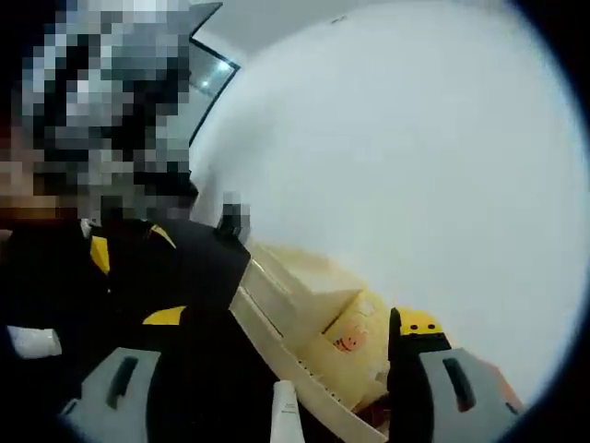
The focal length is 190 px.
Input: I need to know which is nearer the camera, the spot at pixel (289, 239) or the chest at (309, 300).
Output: It's the chest at (309, 300).
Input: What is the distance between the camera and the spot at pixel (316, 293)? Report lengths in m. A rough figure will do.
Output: About 0.23 meters.
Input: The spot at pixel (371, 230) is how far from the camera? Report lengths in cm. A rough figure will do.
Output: About 41 centimeters.
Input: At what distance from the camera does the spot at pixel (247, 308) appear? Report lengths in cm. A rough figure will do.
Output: It's roughly 30 centimeters from the lens.
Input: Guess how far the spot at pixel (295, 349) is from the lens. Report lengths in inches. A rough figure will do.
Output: Around 11 inches.
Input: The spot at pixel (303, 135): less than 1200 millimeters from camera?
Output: yes
